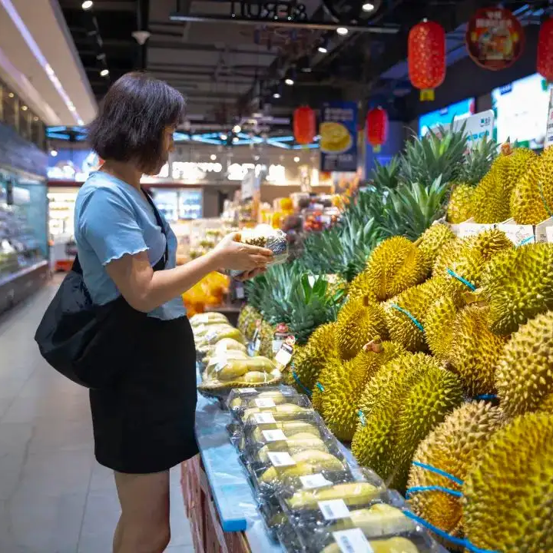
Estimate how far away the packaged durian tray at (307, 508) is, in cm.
147.3
